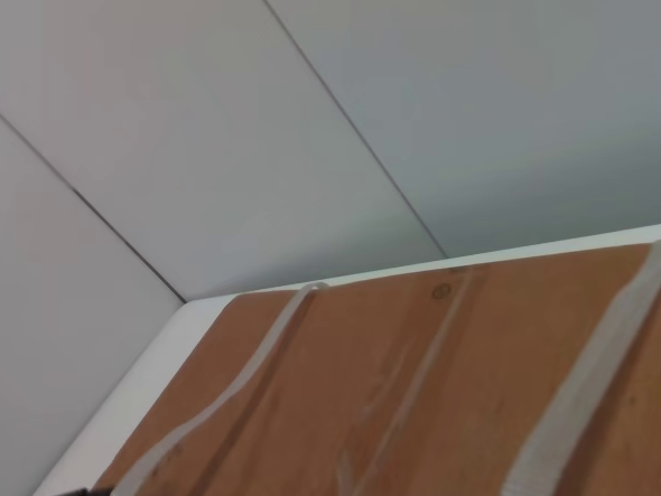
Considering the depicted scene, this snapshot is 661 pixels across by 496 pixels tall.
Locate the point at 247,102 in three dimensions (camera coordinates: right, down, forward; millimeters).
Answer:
(-79, -139, 647)

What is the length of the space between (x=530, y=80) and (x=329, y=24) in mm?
169

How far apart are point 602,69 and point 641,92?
0.03 metres

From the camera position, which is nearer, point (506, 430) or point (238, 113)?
point (506, 430)

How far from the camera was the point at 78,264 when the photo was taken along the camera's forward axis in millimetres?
841

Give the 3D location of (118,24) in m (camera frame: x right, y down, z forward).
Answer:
(-0.194, -0.205, 0.628)

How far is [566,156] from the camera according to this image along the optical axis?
54.5 centimetres

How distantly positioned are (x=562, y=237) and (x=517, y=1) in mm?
223

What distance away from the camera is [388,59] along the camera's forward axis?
561mm

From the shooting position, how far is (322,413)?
0.34 m

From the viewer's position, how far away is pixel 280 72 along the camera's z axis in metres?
0.61

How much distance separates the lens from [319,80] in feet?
1.99

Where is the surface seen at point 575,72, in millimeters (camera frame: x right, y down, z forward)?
(176, -127, 491)

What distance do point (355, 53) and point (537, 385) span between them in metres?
0.38

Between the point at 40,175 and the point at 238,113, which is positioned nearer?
the point at 238,113

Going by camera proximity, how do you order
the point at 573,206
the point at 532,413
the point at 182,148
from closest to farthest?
the point at 532,413, the point at 573,206, the point at 182,148

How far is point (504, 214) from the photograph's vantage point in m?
0.62

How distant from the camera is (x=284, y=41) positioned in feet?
1.93

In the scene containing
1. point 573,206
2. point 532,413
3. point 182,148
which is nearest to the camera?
point 532,413

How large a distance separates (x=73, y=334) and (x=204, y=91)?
0.36 meters

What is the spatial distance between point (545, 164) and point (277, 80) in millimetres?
247

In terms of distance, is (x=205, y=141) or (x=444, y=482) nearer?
(x=444, y=482)

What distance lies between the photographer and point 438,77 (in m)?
0.55
